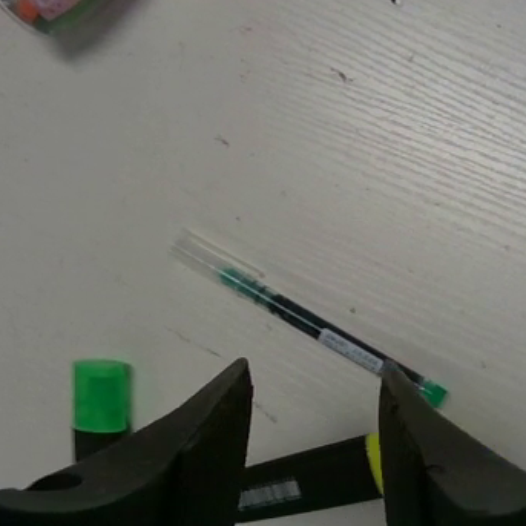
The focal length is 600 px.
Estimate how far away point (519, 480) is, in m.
0.078
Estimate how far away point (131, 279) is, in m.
0.291
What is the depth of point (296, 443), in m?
0.274
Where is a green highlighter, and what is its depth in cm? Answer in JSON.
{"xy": [101, 381], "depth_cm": 28.1}
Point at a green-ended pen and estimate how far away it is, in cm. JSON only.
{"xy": [197, 252], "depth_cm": 28.2}
